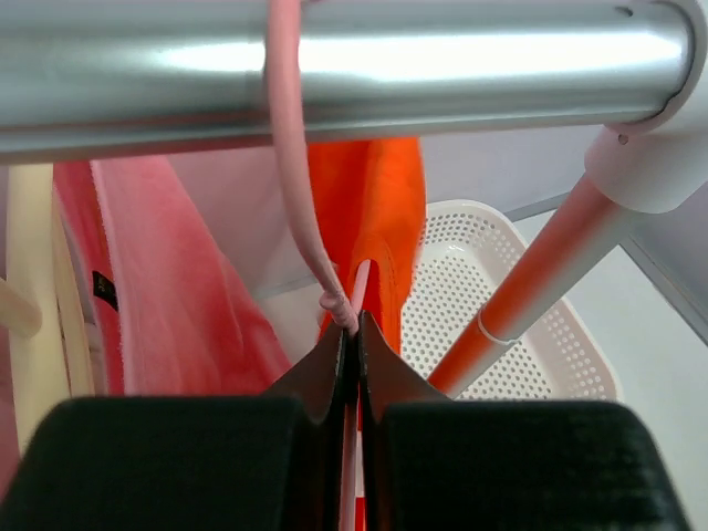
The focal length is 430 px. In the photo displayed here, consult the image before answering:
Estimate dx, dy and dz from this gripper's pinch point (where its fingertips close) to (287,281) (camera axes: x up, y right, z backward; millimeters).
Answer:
(0, -100, -475)

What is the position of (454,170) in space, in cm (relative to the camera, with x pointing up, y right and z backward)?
(13.1, 12.9, -57.8)

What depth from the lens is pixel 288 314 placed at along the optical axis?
59.8cm

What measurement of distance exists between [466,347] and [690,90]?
0.502 ft

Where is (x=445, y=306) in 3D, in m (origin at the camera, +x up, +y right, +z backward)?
(-0.055, 0.126, -0.623)

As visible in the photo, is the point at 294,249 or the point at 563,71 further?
the point at 294,249

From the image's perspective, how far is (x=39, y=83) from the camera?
5.5 cm

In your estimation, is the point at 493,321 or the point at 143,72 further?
the point at 493,321

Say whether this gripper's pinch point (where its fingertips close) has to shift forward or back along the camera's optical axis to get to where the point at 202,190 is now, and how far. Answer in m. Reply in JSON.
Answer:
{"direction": "forward", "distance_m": 0.270}

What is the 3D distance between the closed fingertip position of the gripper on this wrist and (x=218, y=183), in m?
0.318

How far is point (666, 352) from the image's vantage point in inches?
24.88

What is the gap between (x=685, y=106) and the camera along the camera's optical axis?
7.5cm

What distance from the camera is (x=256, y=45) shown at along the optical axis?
5.9 centimetres

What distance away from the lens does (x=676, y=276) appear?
2.386 ft

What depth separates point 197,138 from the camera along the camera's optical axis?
0.066 m

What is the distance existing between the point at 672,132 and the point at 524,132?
0.542 meters

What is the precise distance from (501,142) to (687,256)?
1.397 ft

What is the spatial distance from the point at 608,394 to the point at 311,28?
566mm

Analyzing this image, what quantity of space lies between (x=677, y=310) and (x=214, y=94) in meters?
0.825

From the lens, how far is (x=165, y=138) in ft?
0.212

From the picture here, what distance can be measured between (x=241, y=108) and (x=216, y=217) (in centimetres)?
41.6

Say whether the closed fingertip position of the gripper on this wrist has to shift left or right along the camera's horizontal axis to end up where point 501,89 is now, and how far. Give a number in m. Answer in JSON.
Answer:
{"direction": "right", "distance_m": 0.025}

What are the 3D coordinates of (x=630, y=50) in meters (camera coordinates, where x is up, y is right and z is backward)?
(0.036, 0.044, -0.070)

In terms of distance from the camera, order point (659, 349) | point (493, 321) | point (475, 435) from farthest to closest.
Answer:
point (659, 349)
point (493, 321)
point (475, 435)

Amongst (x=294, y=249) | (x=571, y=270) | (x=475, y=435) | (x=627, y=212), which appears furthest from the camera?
(x=294, y=249)

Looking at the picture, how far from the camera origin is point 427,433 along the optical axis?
0.033m
